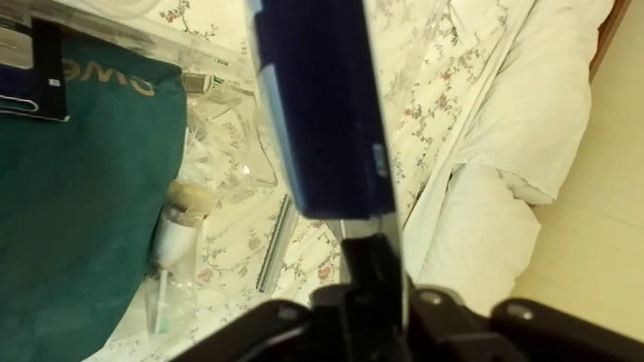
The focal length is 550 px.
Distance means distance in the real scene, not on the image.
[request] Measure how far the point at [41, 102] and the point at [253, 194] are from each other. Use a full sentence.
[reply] The Euclidean distance from the point at [41, 102] to the point at [253, 194] measures 20.1 inches.
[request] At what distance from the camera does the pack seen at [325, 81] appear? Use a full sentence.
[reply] Relative to the camera, the pack seen at [325, 81] sits at a depth of 4.5 inches.
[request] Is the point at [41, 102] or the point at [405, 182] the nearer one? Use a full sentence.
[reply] Of the point at [41, 102] and the point at [405, 182], the camera is closer to the point at [41, 102].
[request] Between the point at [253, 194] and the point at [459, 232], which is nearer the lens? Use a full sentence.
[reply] Out of the point at [459, 232] and the point at [253, 194], closest to the camera is the point at [253, 194].
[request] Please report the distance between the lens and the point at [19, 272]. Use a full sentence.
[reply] Looking through the camera, the point at [19, 272] is about 14.6 inches away.
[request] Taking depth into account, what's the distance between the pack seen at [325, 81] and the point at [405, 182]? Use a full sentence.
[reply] The actual distance between the pack seen at [325, 81] and the point at [405, 182] is close to 46.0 inches.
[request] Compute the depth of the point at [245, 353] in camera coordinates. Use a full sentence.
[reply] The camera sees the point at [245, 353] at a depth of 4.0 inches.
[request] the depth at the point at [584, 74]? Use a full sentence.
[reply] The point at [584, 74] appears at a camera distance of 55.6 inches.
